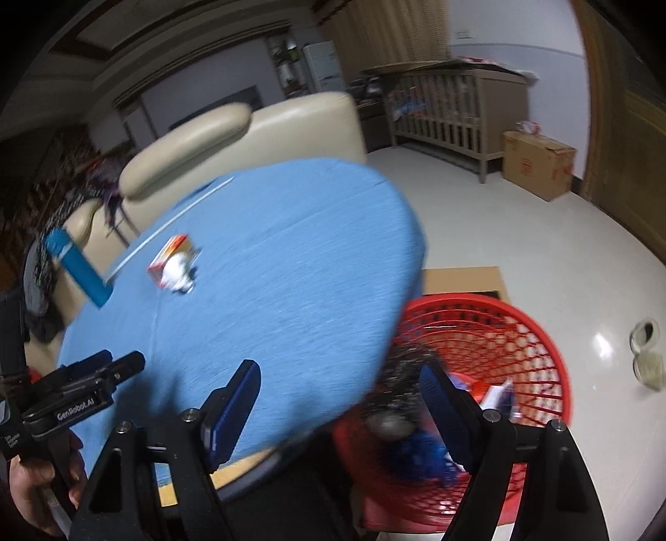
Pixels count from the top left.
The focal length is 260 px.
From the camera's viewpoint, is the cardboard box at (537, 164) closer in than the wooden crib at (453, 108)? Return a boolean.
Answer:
true
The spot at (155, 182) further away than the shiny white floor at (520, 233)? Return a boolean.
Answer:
false
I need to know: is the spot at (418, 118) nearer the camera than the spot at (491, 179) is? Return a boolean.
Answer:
false
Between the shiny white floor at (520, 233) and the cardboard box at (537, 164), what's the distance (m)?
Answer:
0.63
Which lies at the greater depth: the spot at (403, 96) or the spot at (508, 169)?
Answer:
spot at (403, 96)
